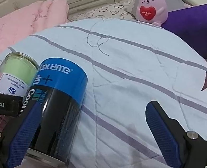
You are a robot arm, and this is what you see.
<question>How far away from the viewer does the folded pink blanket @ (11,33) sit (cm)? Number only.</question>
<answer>90.6</answer>
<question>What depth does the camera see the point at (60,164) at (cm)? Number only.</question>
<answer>14.4</answer>
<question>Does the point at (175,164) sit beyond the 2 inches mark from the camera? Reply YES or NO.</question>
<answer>YES</answer>
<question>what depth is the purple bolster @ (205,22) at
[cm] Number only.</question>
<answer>46.1</answer>
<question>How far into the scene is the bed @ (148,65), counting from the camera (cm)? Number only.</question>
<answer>21.2</answer>
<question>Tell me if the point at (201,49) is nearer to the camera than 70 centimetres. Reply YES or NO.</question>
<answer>YES</answer>
